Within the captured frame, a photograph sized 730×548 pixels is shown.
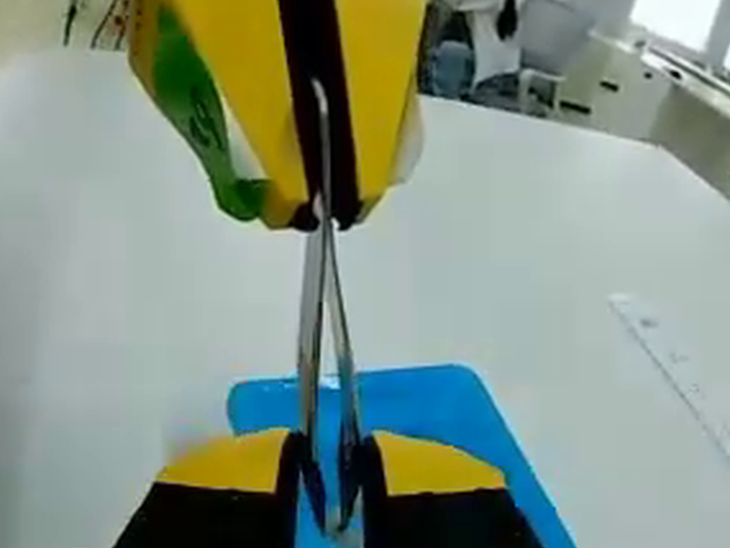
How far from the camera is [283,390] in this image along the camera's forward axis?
0.224m

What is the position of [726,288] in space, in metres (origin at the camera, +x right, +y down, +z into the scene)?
(0.441, 0.034, 0.558)

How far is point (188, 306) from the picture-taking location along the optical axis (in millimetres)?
314

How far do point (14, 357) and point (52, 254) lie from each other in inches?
3.48

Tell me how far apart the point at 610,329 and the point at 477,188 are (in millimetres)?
218

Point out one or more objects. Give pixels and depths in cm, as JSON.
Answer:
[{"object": "container", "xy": [459, 426], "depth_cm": 26.3}]

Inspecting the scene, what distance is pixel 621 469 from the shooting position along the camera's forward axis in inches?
11.88

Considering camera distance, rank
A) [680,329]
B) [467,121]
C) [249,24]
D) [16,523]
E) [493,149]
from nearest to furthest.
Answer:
[249,24]
[16,523]
[680,329]
[493,149]
[467,121]

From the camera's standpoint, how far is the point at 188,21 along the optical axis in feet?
0.246

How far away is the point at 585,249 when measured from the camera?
1.719 feet

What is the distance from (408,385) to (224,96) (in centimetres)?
20.2

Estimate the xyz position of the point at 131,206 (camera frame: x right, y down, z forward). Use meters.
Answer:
(-0.171, -0.046, 0.370)

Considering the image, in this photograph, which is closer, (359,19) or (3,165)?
(359,19)

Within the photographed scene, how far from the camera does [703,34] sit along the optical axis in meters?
4.437

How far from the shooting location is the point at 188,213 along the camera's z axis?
38.3 centimetres

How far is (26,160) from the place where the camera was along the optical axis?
368 millimetres

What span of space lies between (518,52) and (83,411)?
7.237 feet

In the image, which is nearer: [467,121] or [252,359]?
[252,359]
